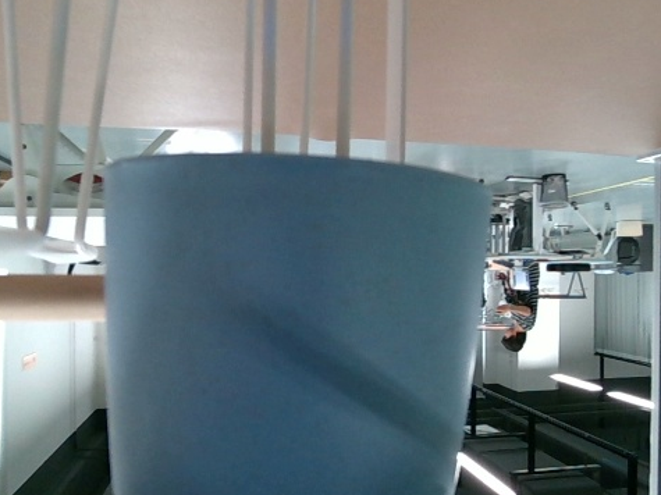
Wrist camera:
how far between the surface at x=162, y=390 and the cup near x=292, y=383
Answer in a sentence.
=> The distance of the surface at x=162, y=390 from the cup near x=292, y=383 is about 0.024 m.
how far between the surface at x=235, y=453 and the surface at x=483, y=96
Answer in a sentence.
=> The distance of the surface at x=235, y=453 from the surface at x=483, y=96 is about 0.461 m.
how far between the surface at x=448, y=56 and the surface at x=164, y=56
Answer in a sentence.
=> The distance of the surface at x=448, y=56 from the surface at x=164, y=56 is about 0.205 m.
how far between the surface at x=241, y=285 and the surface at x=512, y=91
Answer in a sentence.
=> The distance of the surface at x=241, y=285 from the surface at x=512, y=91 is about 0.449 m.
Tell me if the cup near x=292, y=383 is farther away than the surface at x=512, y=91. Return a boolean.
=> False
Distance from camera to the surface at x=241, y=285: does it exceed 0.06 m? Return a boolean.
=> True
